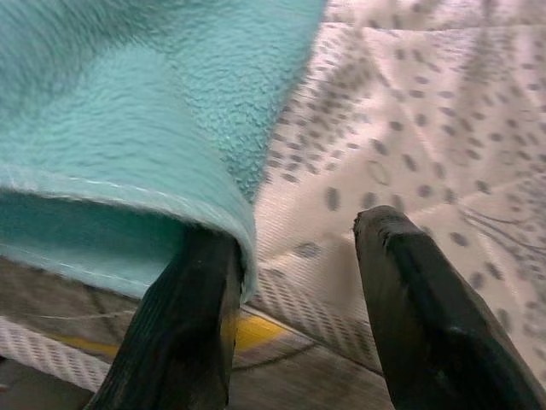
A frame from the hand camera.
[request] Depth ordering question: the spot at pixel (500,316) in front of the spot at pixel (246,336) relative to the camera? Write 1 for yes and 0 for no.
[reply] 0
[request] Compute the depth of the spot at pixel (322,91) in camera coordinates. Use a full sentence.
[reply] The estimated depth of the spot at pixel (322,91) from the camera is 13.7 cm.
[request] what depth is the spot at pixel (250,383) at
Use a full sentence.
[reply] The estimated depth of the spot at pixel (250,383) from the camera is 11.0 cm.
